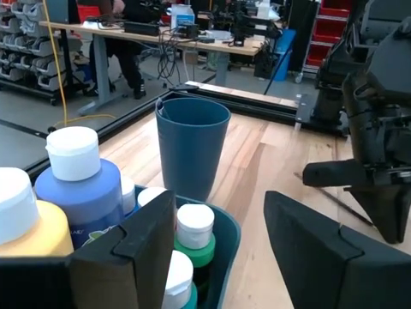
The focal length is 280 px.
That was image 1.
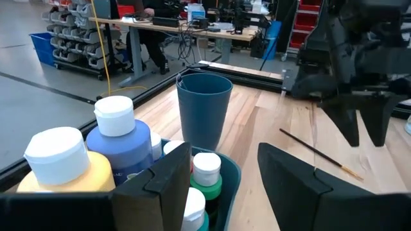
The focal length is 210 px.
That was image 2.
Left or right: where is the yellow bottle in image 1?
Left.

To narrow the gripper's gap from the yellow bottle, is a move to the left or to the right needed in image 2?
Left.

